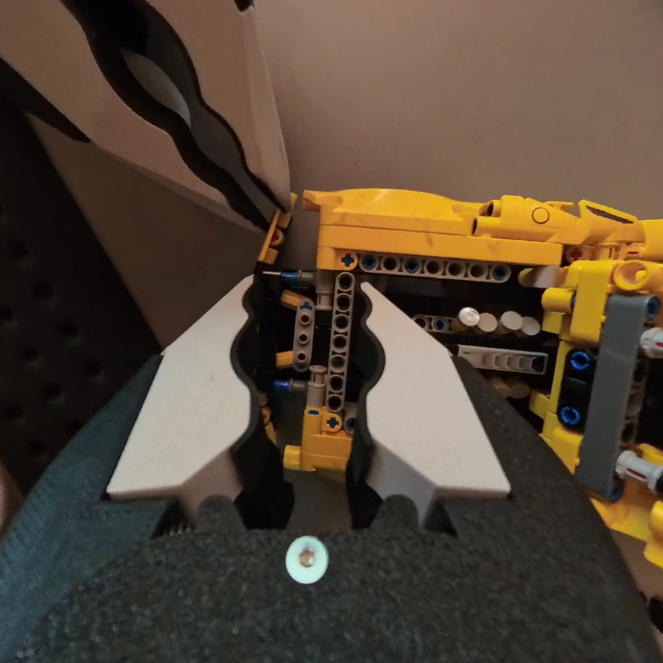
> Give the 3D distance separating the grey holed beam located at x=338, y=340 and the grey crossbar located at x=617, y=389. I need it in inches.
Roughly 3.3 inches.
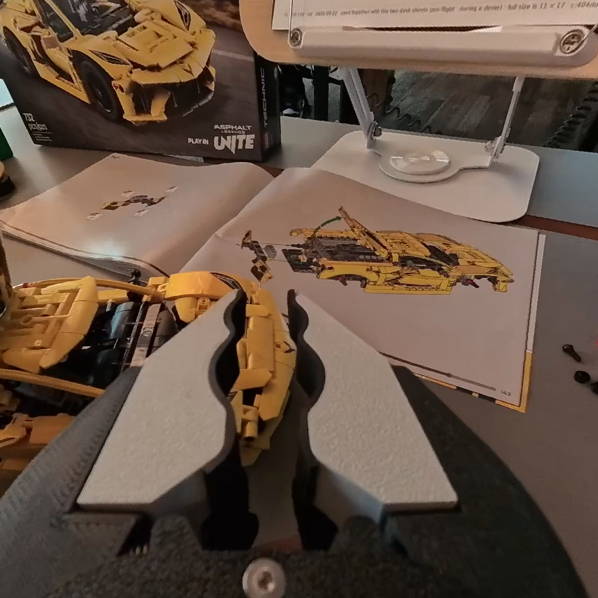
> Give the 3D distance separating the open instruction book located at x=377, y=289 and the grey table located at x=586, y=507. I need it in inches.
Roughly 6.9 inches.
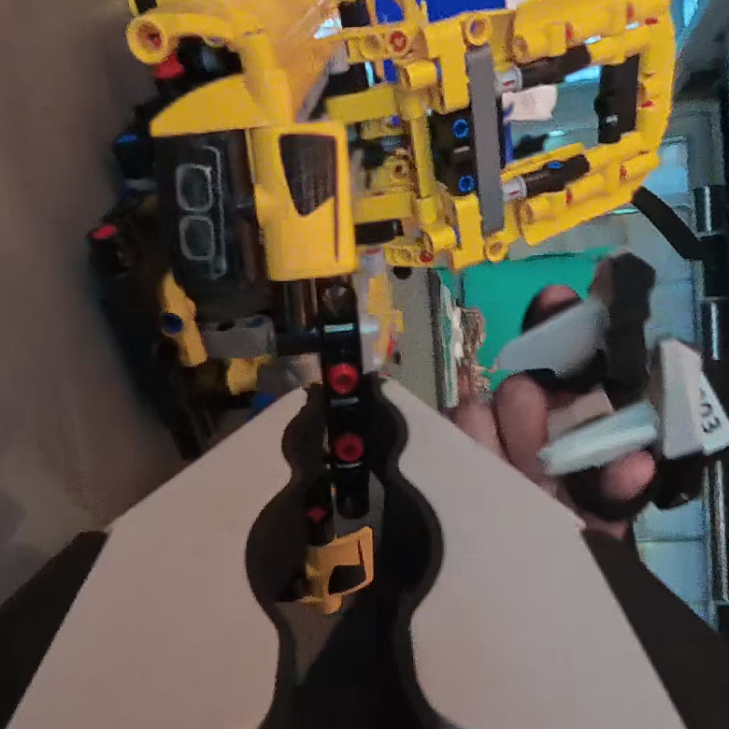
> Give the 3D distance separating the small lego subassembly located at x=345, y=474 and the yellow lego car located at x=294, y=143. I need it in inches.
Roughly 2.2 inches.
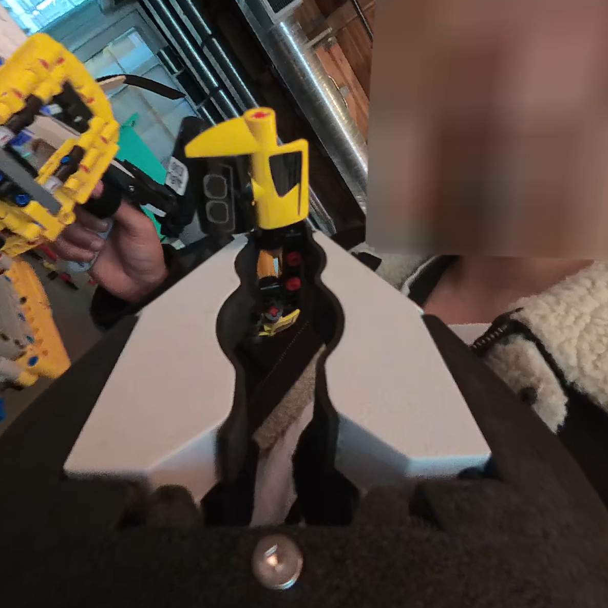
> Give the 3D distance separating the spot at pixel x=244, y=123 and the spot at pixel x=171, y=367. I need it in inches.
Roughly 2.4 inches.
